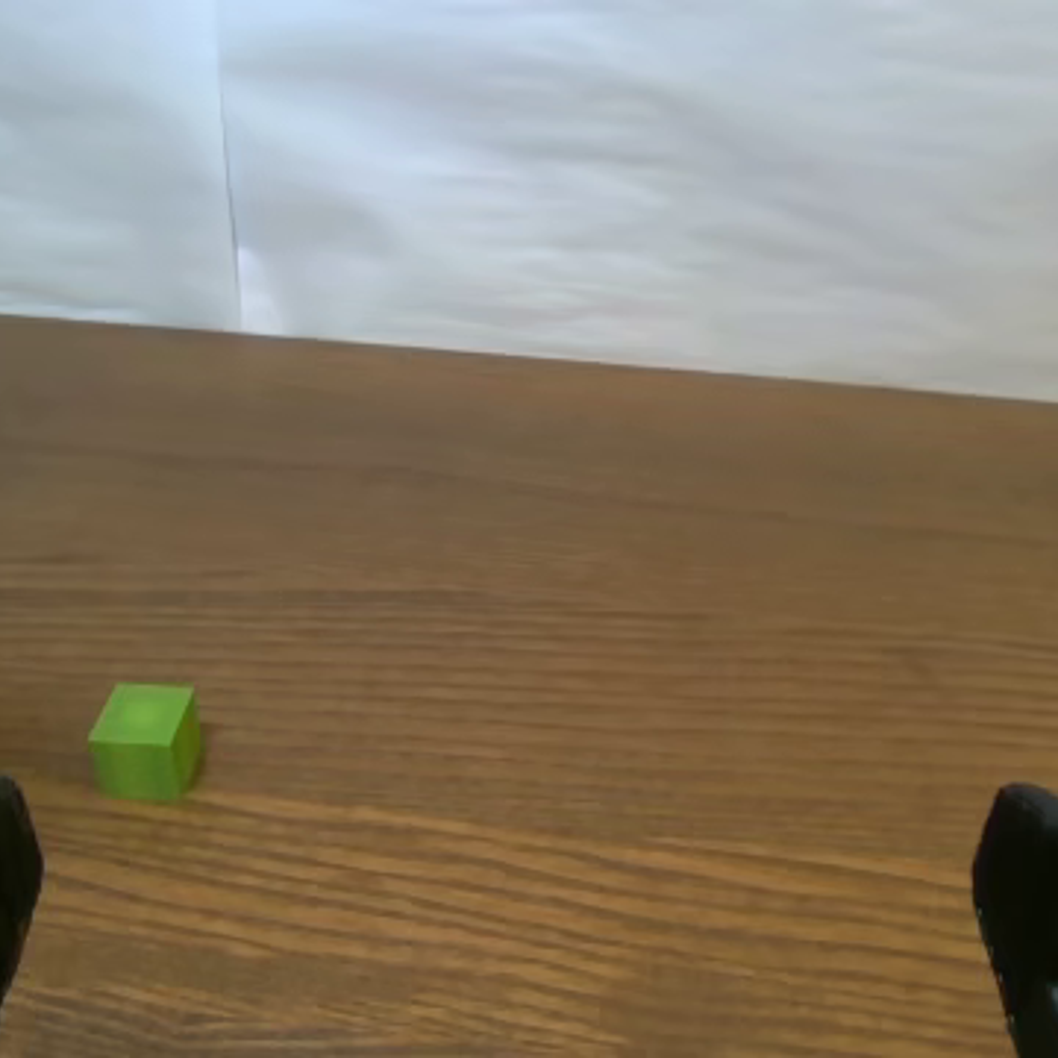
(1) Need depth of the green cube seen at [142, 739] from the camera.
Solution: About 30.5 cm.
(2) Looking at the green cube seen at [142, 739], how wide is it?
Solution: My estimate is 3.4 cm.
